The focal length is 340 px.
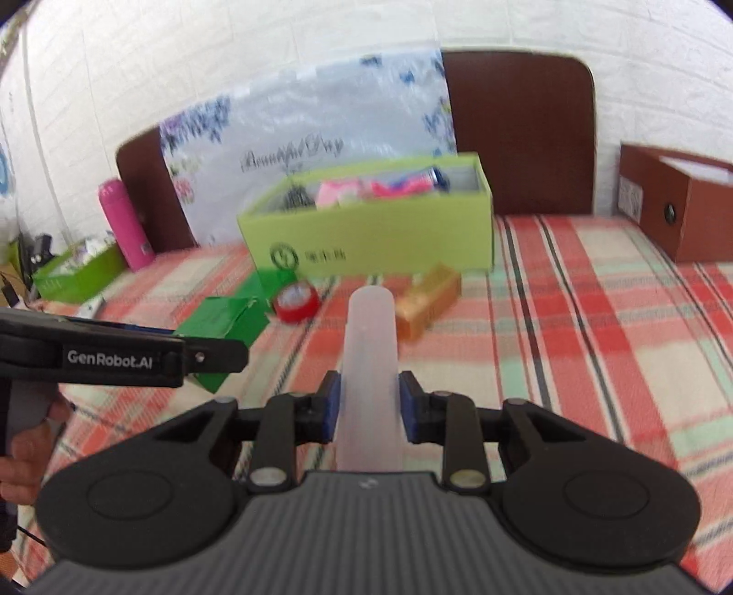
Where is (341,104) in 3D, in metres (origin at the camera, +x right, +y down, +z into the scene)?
(-0.034, -0.262, 0.413)

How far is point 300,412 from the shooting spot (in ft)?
0.31

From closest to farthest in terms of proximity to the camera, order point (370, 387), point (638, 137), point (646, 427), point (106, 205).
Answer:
point (370, 387), point (646, 427), point (638, 137), point (106, 205)

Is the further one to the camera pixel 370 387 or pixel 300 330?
pixel 300 330

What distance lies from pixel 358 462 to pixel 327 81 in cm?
45.9

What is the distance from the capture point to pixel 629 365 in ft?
0.68

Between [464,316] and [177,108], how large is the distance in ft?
1.88

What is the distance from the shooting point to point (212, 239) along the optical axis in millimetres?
581

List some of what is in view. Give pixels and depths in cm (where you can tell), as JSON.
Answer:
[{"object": "translucent white tube", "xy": [369, 338], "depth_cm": 14.5}, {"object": "pink bottle", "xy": [126, 224], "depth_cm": 53.5}, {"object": "brown cardboard box", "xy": [678, 206]}, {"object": "open lime-green box", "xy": [375, 229], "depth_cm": 33.6}, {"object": "red round tin", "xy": [297, 301], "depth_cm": 33.2}, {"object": "gold box", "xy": [428, 299], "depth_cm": 28.4}]

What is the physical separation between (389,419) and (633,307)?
0.28 m

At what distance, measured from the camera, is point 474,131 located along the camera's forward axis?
0.40 metres

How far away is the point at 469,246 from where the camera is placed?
326mm

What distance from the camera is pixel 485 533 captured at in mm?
41

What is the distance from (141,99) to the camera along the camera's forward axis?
0.46 m

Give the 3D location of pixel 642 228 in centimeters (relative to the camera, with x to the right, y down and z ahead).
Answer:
(37.3, -9.2, 34.4)

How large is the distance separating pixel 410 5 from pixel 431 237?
0.34 meters

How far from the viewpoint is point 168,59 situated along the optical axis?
410 mm

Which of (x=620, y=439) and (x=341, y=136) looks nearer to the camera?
(x=620, y=439)
